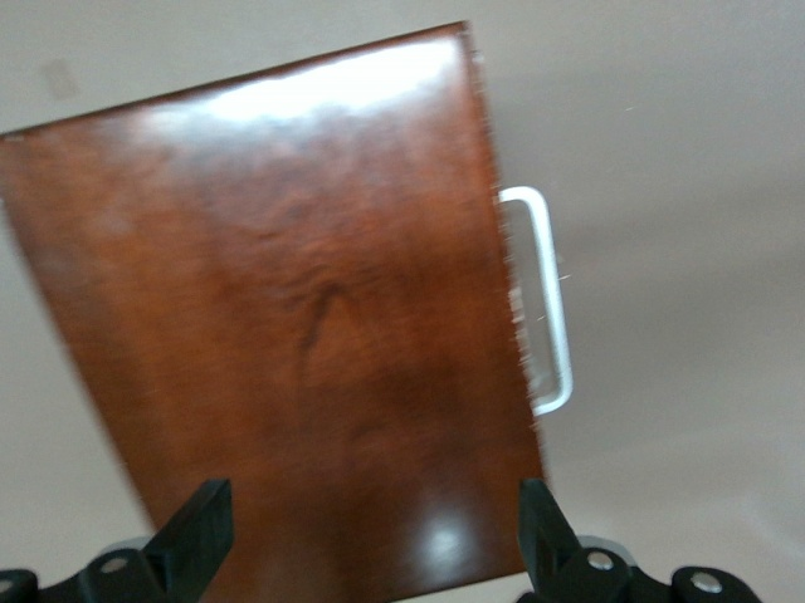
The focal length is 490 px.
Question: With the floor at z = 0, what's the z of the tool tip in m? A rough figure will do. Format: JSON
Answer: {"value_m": 0.33}

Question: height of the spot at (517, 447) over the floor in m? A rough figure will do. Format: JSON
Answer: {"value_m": 0.21}

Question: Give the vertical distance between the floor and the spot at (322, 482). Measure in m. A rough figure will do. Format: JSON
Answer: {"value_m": 0.21}

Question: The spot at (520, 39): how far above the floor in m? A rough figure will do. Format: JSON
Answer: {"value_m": 0.00}

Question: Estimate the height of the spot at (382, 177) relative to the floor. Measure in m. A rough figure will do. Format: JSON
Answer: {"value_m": 0.21}

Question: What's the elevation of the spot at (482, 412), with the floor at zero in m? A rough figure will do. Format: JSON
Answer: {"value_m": 0.21}

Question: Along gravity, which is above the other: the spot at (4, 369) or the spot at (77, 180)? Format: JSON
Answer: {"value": "spot at (77, 180)"}

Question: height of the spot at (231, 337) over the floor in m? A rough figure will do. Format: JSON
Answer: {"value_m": 0.21}

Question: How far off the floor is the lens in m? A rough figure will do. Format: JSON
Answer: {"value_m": 0.47}

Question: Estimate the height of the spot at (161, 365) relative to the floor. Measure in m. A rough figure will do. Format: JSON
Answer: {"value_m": 0.21}

